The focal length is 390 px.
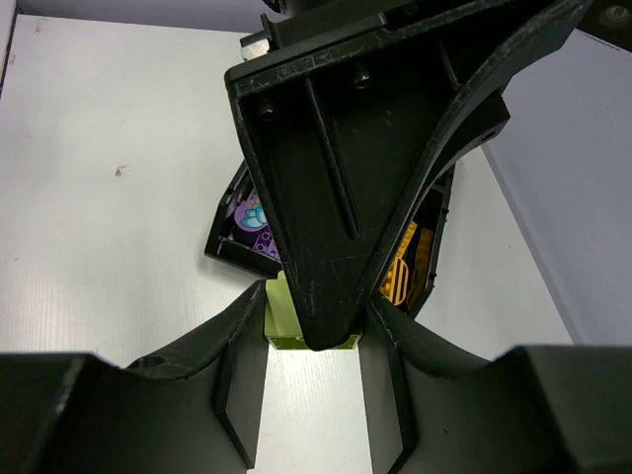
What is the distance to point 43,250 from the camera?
0.411m

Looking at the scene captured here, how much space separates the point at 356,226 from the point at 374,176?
0.016m

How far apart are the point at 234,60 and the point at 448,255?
1.454ft

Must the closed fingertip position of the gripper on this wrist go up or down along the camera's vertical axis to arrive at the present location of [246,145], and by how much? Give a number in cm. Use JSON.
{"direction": "up", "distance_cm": 4.7}

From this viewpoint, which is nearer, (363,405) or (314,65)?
(314,65)

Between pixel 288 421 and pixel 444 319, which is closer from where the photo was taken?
pixel 288 421

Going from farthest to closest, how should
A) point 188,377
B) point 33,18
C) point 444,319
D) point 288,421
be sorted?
1. point 33,18
2. point 444,319
3. point 288,421
4. point 188,377

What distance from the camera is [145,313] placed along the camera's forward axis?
406mm

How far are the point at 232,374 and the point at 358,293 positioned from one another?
0.047 metres

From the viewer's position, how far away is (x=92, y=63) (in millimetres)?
545

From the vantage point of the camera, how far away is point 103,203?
452mm

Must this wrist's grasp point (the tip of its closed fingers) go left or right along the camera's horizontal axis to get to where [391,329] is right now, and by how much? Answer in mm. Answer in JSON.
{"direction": "right", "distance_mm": 19}

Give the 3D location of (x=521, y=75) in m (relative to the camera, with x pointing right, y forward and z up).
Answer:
(0.326, 0.600, 0.249)

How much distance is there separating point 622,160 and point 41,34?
793 millimetres

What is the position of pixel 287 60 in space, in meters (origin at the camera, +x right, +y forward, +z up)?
(-0.007, 0.109, 0.049)

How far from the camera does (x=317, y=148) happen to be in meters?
0.118

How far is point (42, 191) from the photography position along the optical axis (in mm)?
442

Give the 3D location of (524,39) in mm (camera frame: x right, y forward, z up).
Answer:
(56, 102, 52)

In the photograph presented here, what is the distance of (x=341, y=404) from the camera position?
16.16 inches

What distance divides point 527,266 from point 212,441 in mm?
591

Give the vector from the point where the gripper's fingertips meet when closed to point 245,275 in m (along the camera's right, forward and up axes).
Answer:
(-0.078, 0.303, -0.025)

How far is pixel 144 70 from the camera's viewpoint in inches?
22.13

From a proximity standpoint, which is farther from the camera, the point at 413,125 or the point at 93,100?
the point at 93,100

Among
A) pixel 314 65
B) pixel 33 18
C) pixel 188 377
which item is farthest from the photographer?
pixel 33 18

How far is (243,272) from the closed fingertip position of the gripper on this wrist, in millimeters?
316

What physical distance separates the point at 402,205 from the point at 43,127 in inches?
20.86

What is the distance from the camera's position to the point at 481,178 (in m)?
0.621
